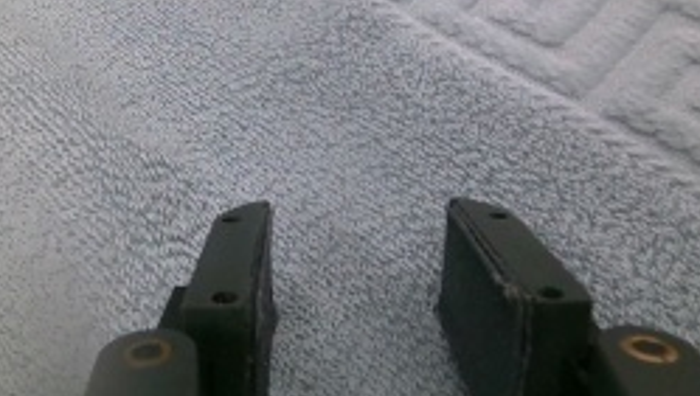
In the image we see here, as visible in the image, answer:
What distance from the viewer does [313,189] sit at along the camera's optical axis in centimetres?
12.1

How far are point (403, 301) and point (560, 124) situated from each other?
5.1cm

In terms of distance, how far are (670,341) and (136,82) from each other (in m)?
0.129

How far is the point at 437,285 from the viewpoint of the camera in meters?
0.104

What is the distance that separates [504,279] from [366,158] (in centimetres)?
5.3

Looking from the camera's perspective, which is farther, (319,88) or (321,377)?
(319,88)

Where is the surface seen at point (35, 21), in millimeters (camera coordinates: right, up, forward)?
(-89, 50, 167)

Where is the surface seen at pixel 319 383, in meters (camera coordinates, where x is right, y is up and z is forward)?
(-0.005, -0.030, 0.096)

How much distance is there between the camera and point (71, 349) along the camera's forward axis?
10.2 cm

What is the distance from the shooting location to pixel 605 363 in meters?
0.067

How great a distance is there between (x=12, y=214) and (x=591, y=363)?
0.381 feet

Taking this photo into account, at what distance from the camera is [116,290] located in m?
0.110

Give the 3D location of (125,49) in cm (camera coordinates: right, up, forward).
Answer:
(-6.0, 4.0, 15.9)

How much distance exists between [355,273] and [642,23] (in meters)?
0.087

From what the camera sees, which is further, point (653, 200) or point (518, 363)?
point (653, 200)

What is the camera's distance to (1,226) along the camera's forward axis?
0.410 ft

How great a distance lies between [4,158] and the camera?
14.0cm

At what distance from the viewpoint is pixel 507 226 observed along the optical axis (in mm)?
89

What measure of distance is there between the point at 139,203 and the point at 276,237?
3.2cm

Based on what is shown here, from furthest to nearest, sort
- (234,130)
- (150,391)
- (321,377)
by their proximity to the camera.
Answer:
1. (234,130)
2. (321,377)
3. (150,391)

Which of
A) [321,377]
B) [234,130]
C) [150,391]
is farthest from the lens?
[234,130]

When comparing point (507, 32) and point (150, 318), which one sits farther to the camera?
point (507, 32)

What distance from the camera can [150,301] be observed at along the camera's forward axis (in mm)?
107
